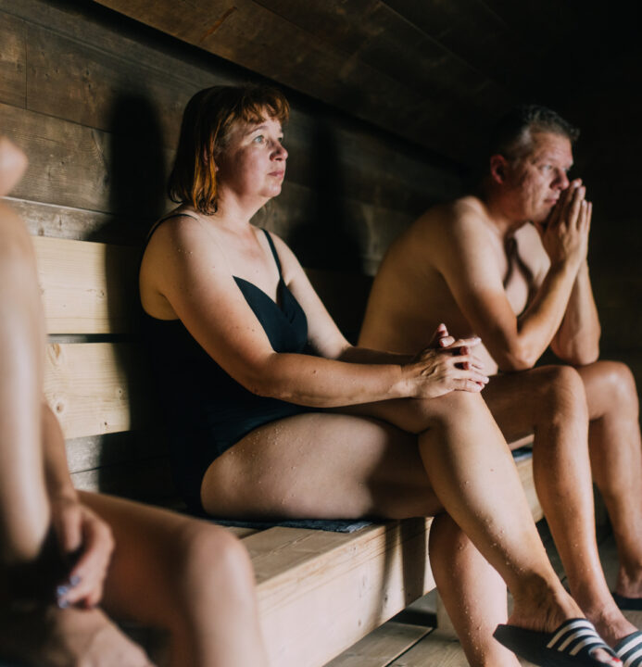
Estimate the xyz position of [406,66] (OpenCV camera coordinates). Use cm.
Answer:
(24, -76, 205)

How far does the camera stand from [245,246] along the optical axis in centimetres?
135

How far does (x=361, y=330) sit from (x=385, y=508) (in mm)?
735

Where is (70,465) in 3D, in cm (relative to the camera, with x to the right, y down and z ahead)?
(-46, 24, 132)

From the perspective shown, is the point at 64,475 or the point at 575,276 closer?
the point at 64,475

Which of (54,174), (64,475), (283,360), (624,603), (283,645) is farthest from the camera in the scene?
(624,603)

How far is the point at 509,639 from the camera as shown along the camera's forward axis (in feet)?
3.48

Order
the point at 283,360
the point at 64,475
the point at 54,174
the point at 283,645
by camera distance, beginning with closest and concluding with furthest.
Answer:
the point at 64,475
the point at 283,645
the point at 283,360
the point at 54,174

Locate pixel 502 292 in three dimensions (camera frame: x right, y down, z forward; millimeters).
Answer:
(394, -89, 1560)

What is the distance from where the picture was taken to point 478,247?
5.20 feet

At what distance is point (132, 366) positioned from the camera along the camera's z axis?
135 centimetres

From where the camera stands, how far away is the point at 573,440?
4.37 ft

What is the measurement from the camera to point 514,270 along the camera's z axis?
1857 millimetres

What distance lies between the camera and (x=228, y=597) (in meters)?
0.58

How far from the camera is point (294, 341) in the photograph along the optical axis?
1.35 m

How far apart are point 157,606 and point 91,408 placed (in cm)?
75

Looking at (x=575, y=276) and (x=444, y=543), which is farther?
(x=575, y=276)

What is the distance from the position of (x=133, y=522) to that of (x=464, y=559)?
0.72 metres

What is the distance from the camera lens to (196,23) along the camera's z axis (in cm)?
149

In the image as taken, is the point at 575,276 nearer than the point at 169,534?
No

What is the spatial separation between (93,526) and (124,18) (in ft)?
3.89

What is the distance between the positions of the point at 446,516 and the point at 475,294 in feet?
1.73

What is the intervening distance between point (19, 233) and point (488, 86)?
2132 mm
